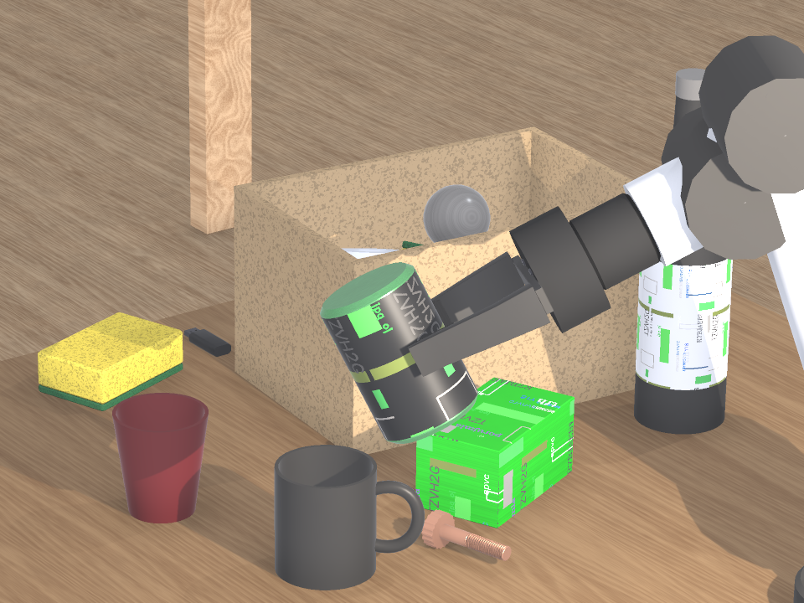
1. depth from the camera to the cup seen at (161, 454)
The depth is 2.77 metres.
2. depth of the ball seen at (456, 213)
The depth is 3.01 metres.
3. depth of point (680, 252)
The depth is 2.52 metres.
